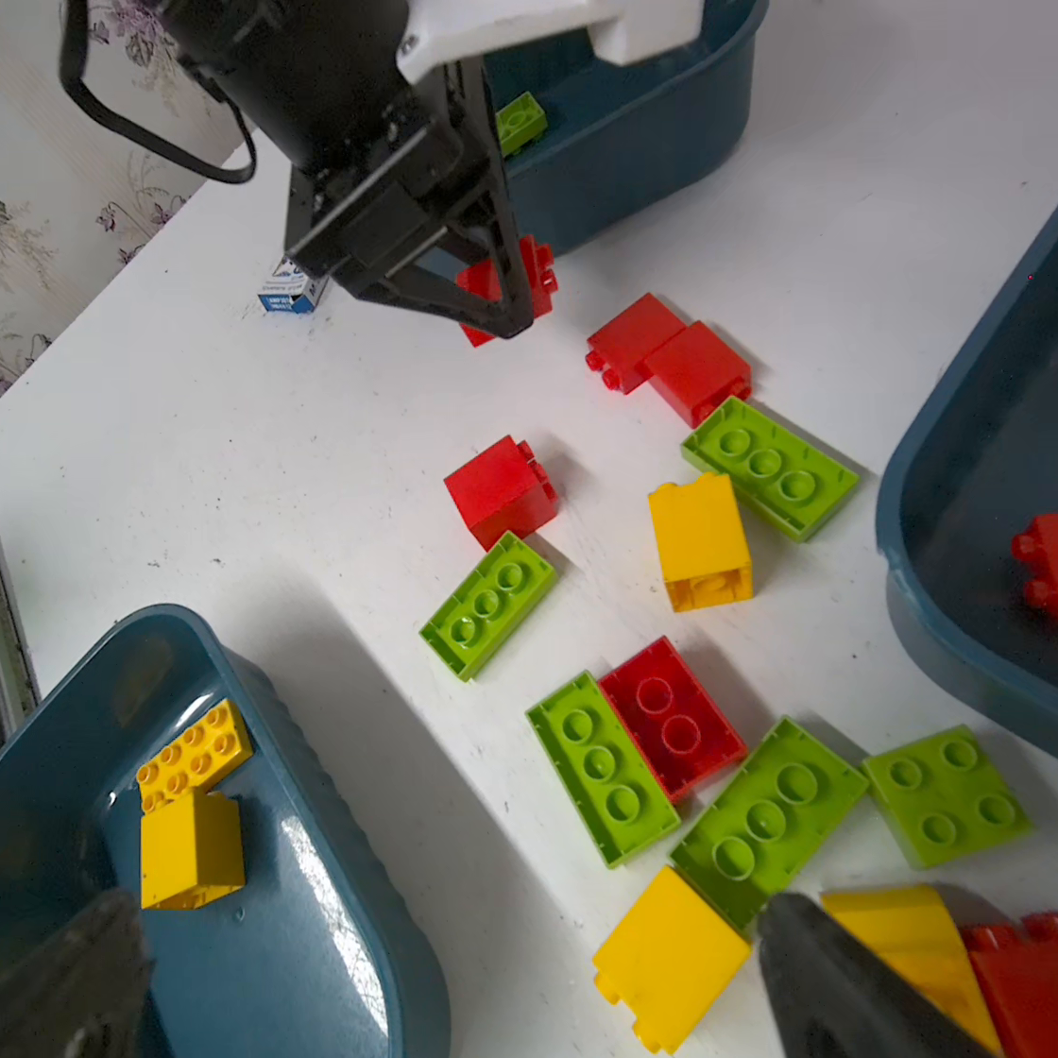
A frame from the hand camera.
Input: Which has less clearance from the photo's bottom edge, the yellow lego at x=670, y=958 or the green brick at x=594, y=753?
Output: the yellow lego
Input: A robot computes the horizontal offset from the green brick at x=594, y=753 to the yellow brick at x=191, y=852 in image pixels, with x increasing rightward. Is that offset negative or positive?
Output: negative
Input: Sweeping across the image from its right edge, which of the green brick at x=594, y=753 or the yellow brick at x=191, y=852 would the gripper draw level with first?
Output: the green brick
